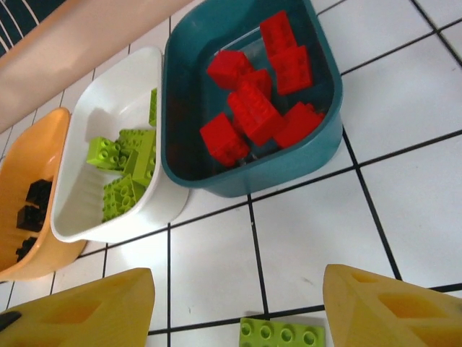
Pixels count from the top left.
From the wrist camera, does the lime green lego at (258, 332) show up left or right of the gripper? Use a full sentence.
With the gripper as reference, the lime green lego at (258, 332) sits to the right.
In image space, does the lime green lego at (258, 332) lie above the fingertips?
Nope.
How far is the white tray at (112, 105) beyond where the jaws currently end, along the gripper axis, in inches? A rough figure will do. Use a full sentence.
The gripper's remaining advance to be level with the white tray at (112, 105) is 14 inches.
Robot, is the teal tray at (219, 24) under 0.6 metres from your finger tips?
Yep
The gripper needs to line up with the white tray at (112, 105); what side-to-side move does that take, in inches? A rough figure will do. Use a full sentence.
For the fingers to line up with the white tray at (112, 105), the hand should shift 7 inches to the left.
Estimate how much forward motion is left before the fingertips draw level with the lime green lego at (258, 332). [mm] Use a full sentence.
The gripper's remaining advance to be level with the lime green lego at (258, 332) is 69 millimetres.
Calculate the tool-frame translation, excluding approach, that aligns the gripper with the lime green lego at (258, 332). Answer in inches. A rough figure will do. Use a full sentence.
Aligning the claw with the lime green lego at (258, 332) in the gripper's frame takes 1 inch to the right and 5 inches down.
